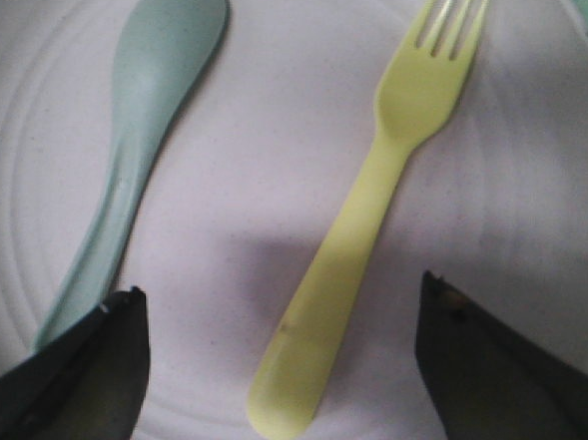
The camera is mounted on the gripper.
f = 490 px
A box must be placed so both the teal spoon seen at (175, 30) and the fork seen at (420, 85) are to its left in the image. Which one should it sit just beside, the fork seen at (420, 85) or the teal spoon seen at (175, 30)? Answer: the fork
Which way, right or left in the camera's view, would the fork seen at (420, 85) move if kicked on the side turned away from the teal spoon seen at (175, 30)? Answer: left
